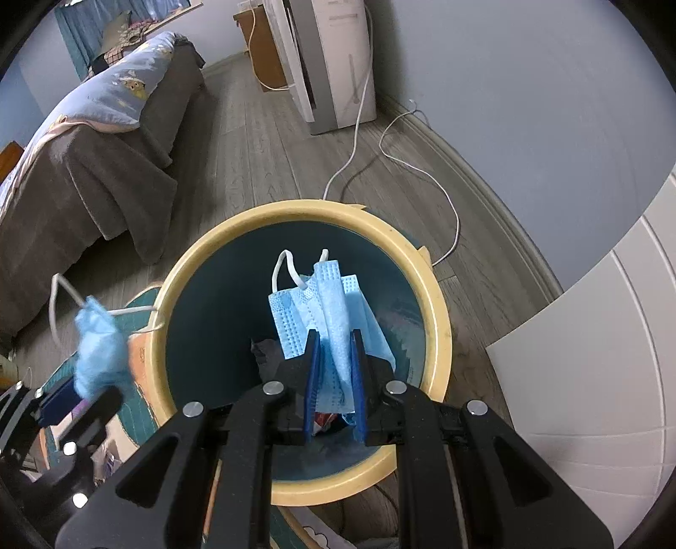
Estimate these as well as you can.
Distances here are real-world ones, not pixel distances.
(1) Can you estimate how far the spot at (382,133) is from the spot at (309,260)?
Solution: About 0.629 m.
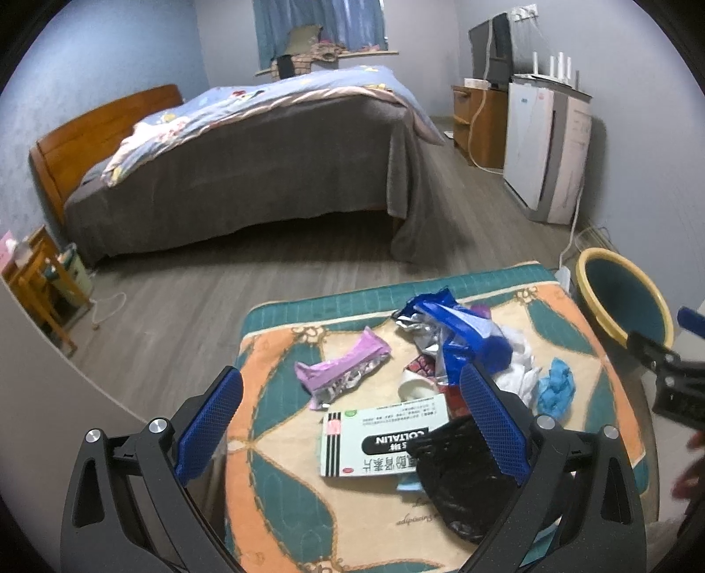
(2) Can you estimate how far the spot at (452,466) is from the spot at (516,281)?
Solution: About 0.312 m.
